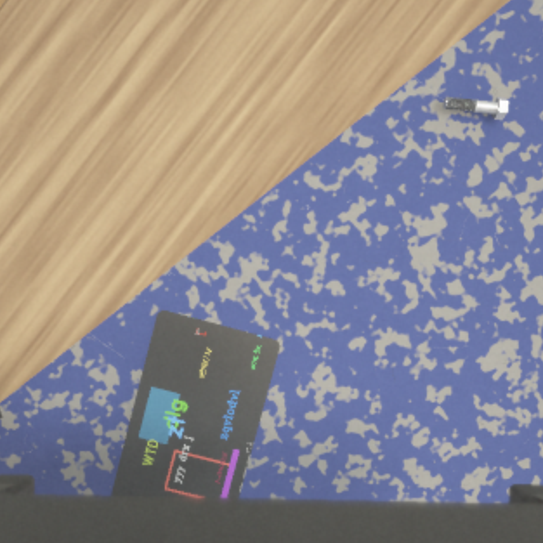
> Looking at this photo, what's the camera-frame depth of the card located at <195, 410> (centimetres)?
26.0 cm
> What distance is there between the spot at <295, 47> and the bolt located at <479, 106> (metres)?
0.079 m
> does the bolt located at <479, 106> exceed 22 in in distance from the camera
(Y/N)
N
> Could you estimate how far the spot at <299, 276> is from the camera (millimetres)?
263 mm
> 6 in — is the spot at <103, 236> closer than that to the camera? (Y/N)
N
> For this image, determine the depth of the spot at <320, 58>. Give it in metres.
0.266 m
